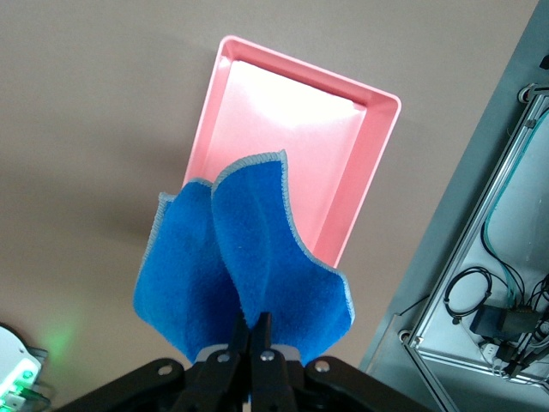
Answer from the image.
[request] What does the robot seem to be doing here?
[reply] It seems to be moving a blue cloth into or out of a pink tray.
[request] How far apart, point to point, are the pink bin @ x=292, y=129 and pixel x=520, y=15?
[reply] 385 millimeters
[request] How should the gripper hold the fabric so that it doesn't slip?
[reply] Pinch it firmly between the fingers.
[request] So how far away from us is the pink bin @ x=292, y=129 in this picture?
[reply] 522 millimeters
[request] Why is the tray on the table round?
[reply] It isn't round; it's rectangular.
